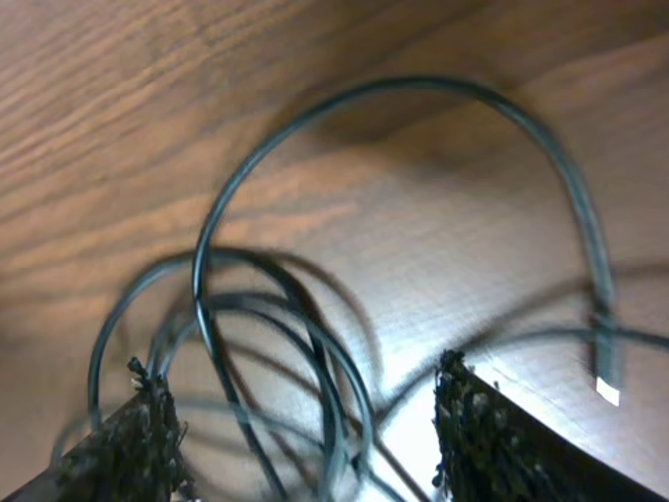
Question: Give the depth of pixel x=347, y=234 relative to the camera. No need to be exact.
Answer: The distance from the camera to pixel x=347, y=234 is 0.18 m.

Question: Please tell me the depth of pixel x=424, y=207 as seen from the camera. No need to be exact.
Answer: The depth of pixel x=424, y=207 is 0.18 m.

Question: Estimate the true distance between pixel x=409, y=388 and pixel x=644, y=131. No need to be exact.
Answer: Measured point to point, pixel x=409, y=388 and pixel x=644, y=131 are 0.12 m apart.

